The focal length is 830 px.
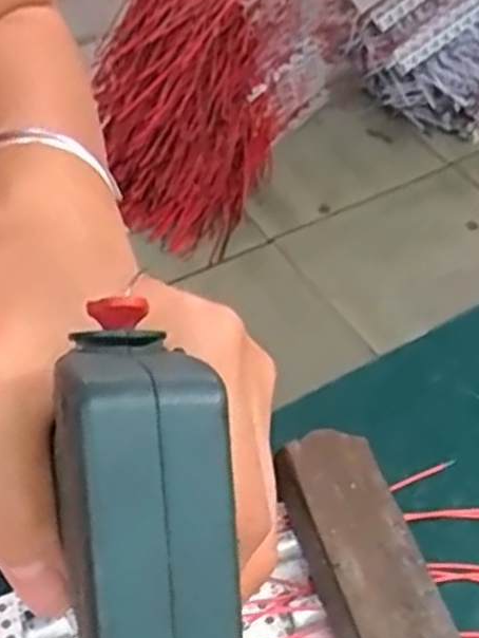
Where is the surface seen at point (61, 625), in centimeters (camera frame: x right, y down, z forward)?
(-5.7, 9.7, 26.1)

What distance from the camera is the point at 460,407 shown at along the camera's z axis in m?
0.329

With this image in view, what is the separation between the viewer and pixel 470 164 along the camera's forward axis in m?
1.731

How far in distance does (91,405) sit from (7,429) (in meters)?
0.059

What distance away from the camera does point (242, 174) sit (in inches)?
63.77

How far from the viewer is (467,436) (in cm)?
31.6

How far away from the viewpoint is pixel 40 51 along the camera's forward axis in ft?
1.261

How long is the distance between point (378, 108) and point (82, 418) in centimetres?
176.9

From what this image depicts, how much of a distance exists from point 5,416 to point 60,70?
229 millimetres

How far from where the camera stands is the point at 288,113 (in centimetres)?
175.3

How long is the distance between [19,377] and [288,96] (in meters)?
1.597

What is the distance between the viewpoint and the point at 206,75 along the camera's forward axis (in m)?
1.526

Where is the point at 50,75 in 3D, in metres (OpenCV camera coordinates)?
(-0.074, -0.095, 0.378)

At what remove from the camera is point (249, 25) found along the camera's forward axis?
158.9 cm

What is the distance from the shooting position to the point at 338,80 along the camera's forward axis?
191.6cm

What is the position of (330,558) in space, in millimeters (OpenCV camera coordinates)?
(29, 76, 256)

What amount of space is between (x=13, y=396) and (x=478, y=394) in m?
0.203
